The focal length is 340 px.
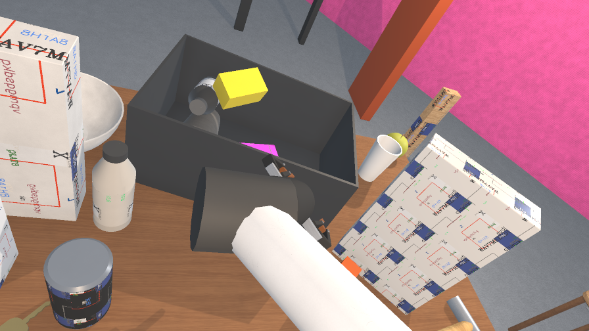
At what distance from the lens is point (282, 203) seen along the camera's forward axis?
25.8cm

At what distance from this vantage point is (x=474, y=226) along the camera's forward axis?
49.4cm

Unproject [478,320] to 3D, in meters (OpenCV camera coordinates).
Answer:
(0.377, 0.318, 0.704)

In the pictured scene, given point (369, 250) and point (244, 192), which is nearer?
point (244, 192)

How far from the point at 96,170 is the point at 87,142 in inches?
4.63

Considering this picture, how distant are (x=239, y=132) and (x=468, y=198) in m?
0.510

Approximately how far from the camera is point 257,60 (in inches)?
107.21

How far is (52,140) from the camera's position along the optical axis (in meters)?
0.411

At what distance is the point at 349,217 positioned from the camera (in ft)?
2.498

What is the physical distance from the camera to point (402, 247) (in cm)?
58.1

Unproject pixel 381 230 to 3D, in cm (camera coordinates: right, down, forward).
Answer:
(15.0, 11.1, 58.9)

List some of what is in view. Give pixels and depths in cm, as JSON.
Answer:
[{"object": "cup", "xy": [379, 157], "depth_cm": 81.0}, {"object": "can", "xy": [79, 282], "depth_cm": 36.8}, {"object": "bottle", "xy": [113, 188], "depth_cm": 46.7}]

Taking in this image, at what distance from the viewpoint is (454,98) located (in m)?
2.038

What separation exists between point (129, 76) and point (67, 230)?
1762mm

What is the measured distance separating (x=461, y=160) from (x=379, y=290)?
30.5 cm

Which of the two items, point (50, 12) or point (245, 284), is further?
point (50, 12)

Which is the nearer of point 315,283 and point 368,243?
point 315,283

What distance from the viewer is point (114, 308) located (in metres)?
0.473
